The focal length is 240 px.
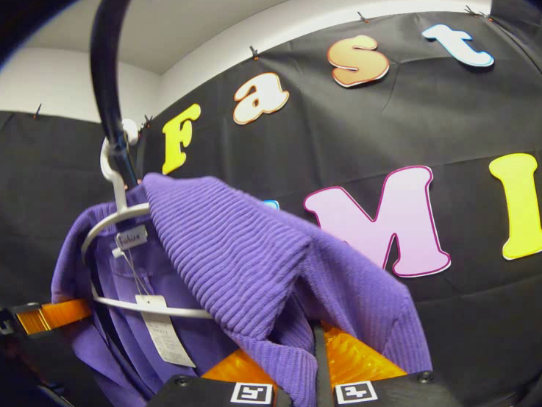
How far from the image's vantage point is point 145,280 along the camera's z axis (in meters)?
0.156

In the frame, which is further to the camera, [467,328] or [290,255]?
[467,328]

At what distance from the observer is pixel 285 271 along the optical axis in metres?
0.097

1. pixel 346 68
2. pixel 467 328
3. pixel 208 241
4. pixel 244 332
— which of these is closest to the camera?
pixel 244 332

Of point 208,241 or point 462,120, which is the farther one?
point 462,120

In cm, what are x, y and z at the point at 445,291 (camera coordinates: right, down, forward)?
(40.2, 23.3, 40.1)

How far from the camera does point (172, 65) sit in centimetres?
177.9

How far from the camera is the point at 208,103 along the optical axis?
914 millimetres

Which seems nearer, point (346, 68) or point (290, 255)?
point (290, 255)

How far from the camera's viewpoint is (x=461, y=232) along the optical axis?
402 millimetres

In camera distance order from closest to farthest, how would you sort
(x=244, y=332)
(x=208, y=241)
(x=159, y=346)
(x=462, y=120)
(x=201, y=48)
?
(x=244, y=332)
(x=208, y=241)
(x=159, y=346)
(x=462, y=120)
(x=201, y=48)

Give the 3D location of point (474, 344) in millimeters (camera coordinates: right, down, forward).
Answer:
(508, 414, 316)

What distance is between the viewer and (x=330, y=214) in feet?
1.899

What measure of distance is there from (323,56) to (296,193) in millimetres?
570

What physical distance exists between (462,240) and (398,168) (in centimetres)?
25.2

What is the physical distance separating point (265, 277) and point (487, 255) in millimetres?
569

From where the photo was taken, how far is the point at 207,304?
9.0 centimetres

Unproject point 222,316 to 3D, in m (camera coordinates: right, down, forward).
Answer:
(-0.022, 0.053, 0.087)

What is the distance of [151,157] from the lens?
1.074 m

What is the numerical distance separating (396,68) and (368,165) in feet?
1.279

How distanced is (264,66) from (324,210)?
27.66 inches

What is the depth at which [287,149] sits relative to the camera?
681 millimetres

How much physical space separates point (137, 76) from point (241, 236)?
2.410 m
